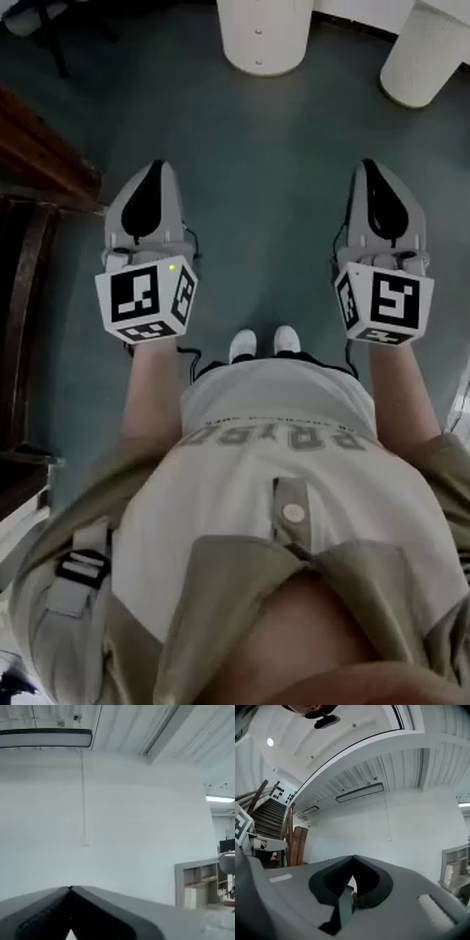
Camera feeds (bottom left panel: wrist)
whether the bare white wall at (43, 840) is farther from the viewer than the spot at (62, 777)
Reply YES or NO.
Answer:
NO
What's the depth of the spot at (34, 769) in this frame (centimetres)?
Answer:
153.0
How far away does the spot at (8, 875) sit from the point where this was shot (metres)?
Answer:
1.204
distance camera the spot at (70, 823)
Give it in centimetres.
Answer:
154.9
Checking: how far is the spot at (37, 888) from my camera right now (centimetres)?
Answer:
128.9
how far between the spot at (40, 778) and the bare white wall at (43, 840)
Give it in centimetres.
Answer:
73.6
